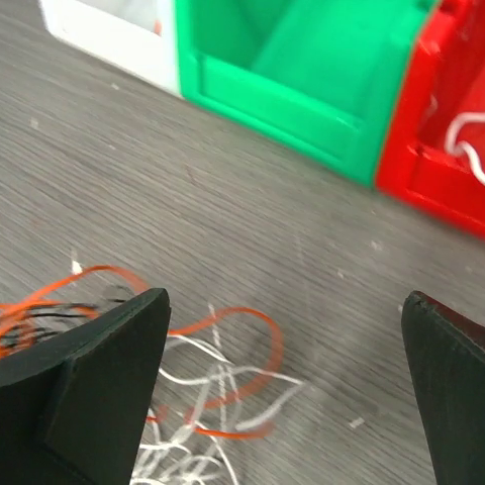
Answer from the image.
Gripper fingertips — closer to the white plastic bin at pixel column 121, row 30 or the green plastic bin at pixel column 294, row 63? the green plastic bin
